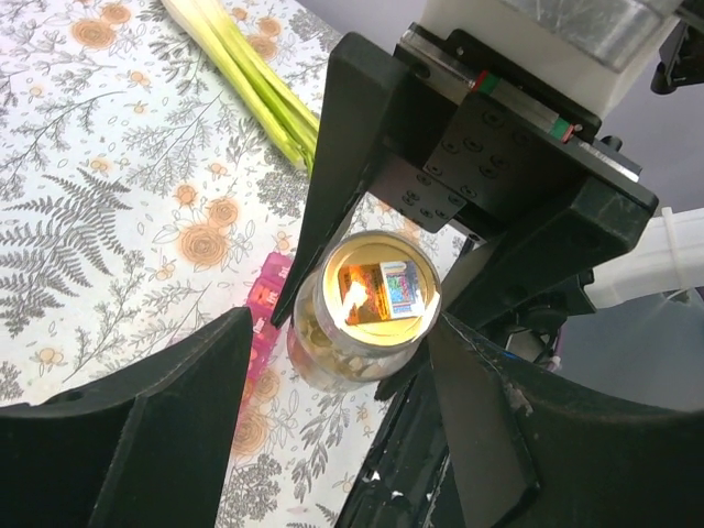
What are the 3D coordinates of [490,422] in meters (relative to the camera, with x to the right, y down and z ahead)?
(0.030, 0.031, 0.086)

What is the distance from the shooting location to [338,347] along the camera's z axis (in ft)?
0.453

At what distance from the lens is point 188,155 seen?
438 millimetres

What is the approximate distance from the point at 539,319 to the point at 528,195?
11.25 inches

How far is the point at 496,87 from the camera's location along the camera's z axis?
0.118 meters

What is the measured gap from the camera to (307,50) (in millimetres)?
558

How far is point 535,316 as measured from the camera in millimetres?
388

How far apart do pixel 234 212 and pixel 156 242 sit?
80mm

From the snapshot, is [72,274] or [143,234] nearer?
[72,274]

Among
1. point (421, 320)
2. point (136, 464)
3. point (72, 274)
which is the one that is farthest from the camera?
point (72, 274)

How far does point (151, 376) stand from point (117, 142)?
40.2 centimetres

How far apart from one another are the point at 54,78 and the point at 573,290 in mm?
522

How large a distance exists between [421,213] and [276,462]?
10.48 inches

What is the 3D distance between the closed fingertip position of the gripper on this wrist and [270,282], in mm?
255

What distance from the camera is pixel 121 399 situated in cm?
7.1

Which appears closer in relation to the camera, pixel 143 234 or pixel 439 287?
pixel 439 287

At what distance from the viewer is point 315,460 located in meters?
0.373

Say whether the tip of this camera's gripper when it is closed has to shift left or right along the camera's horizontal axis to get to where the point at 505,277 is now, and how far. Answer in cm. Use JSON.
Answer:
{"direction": "right", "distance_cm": 5.6}

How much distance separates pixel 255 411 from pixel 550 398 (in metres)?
0.334

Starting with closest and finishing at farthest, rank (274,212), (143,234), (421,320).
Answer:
(421,320)
(143,234)
(274,212)

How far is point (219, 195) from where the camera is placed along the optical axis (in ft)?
1.423

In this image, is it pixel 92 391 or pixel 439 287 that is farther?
pixel 439 287

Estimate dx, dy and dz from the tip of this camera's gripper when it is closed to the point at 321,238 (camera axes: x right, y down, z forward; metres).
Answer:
(-0.007, -0.029, 0.014)

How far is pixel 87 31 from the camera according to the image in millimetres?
449

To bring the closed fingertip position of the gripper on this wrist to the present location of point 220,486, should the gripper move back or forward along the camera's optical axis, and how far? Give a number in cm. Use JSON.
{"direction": "back", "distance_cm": 3.5}

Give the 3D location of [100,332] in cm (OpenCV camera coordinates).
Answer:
(-19.8, 5.3, 34.9)

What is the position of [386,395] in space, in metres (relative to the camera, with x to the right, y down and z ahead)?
(0.019, 0.056, 0.189)
